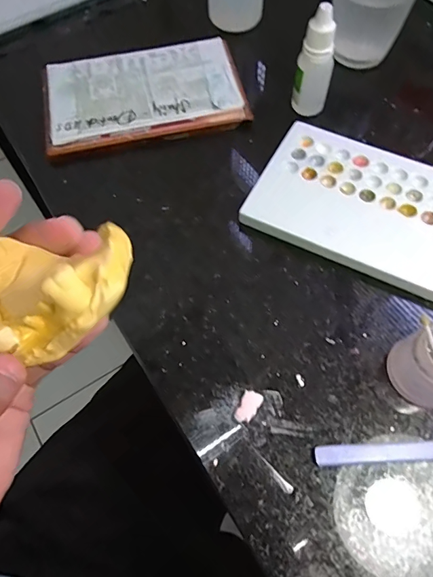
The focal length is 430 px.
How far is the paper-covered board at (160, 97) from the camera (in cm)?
33.2
